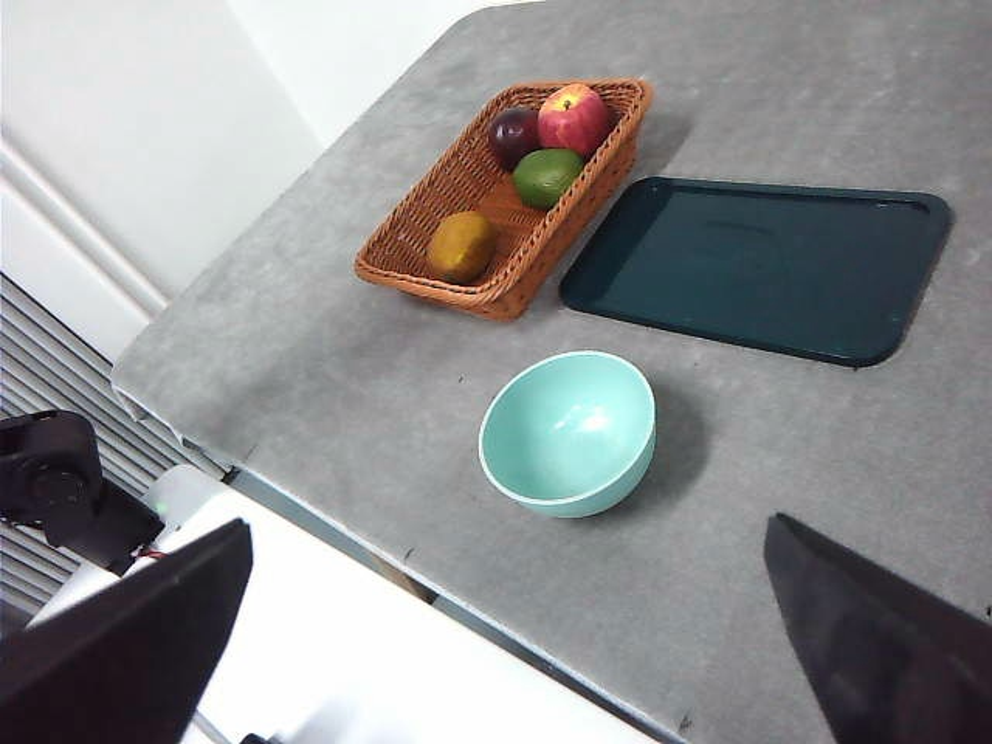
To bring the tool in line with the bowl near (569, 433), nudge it right.
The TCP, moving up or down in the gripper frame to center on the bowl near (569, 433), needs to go 154 mm down.
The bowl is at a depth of 506 mm.
